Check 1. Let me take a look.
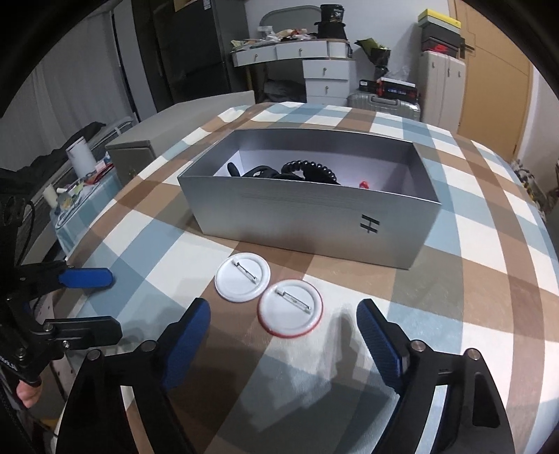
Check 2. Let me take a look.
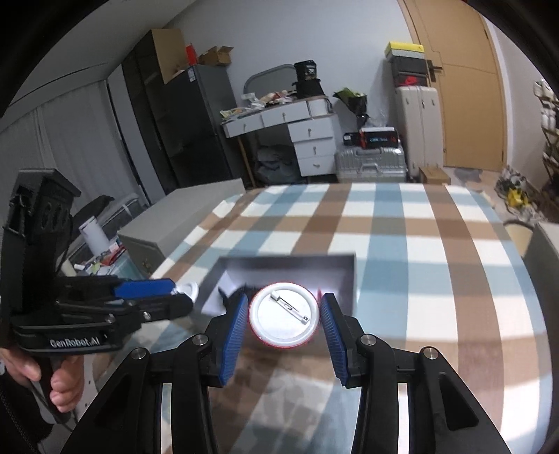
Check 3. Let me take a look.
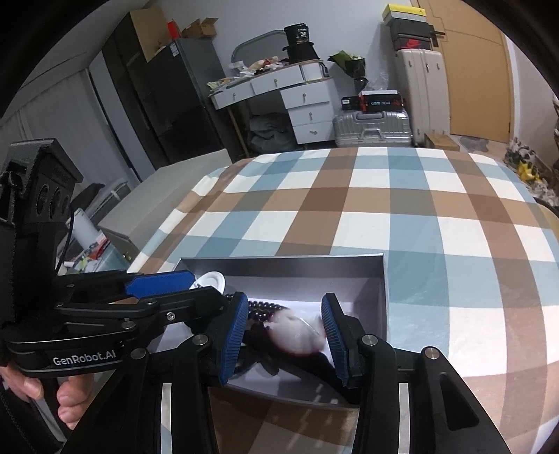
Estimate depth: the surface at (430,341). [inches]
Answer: 5 inches
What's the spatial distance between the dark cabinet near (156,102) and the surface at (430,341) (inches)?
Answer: 99 inches
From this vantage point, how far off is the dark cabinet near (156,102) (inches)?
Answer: 61 inches
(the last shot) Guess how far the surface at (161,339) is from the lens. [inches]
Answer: 6 inches
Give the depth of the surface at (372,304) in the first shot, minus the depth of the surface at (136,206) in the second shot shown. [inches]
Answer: -54 inches
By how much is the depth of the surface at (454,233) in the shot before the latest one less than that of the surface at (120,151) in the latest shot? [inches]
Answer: 76 inches
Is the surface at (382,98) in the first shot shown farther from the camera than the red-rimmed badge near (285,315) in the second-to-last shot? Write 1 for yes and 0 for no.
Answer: 1
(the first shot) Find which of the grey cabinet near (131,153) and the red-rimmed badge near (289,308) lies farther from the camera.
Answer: the grey cabinet
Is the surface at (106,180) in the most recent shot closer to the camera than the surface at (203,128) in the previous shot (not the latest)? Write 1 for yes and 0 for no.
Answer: 0
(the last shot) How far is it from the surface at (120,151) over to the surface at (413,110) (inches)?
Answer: 135 inches
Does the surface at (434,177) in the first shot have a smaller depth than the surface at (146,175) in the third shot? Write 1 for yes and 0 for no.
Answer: 1
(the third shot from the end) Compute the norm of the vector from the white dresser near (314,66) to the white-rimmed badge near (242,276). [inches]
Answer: 65 inches
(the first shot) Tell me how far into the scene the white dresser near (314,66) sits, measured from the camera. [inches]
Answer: 45 inches
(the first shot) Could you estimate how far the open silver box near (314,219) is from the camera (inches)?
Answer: 5 inches
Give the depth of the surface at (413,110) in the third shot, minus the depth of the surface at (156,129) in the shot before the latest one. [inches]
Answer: -40 inches
